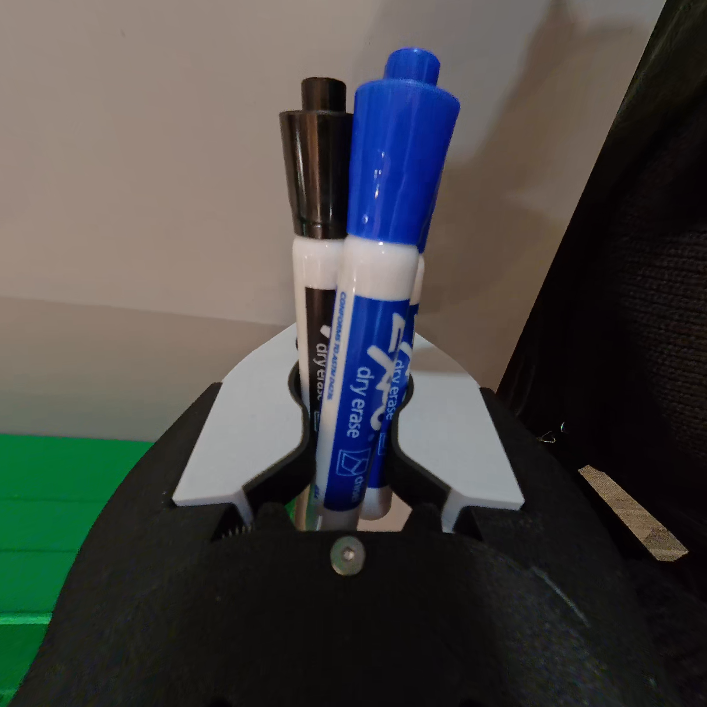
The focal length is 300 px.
depth to the surface at (696,62): 0.162 m.
the surface at (90,329)-to-surface at (656,537) depth gap: 1.114 m.
distance from camera to the surface at (428,322): 0.175 m.
